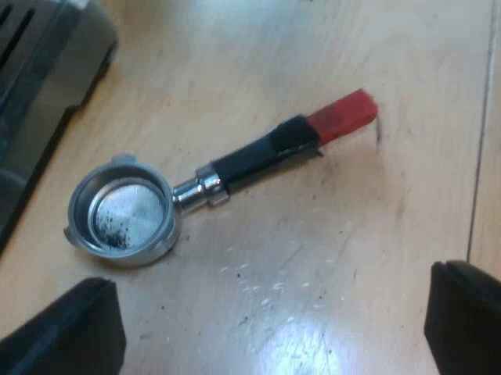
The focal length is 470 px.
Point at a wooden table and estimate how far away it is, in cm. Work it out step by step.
Location: (313, 257)
Edge pixels: (37, 187), (473, 187)
Span in the image = 473 - 37 = 436 px
Actual span ≈ 29.2 cm
Distance = focal length * actual span / span in the image = 470 * 29.2 / 436 = 31.5 cm
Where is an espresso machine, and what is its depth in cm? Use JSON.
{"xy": [43, 70], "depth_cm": 29.7}
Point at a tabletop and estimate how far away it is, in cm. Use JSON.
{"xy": [479, 155], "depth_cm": 33.3}
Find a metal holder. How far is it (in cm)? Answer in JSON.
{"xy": [125, 215], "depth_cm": 29.3}
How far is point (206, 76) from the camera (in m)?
0.359
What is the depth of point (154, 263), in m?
0.298
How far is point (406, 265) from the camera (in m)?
0.300
